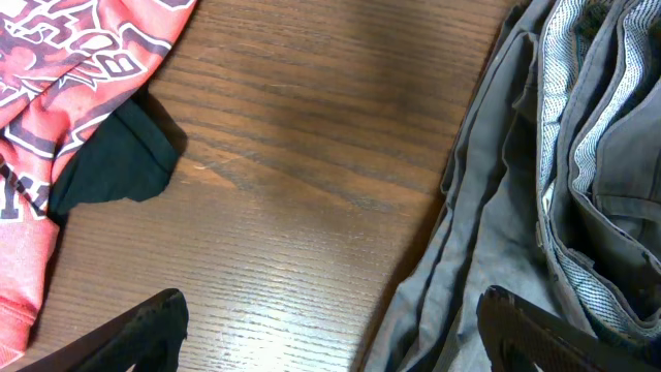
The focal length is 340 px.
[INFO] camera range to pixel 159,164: 19.7 centimetres
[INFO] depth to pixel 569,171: 16.3 centimetres
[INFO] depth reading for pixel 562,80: 17.5 centimetres
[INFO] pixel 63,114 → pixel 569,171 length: 27.2 centimetres
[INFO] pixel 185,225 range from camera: 20.8 centimetres
